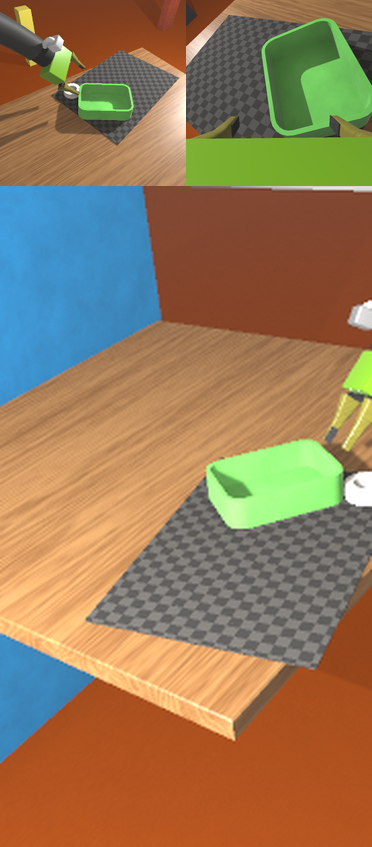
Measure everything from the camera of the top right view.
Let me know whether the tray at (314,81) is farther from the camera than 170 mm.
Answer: Yes
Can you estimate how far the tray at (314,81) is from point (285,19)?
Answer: ~178 mm
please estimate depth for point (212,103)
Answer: ~293 mm
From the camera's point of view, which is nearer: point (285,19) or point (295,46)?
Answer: Point (295,46)
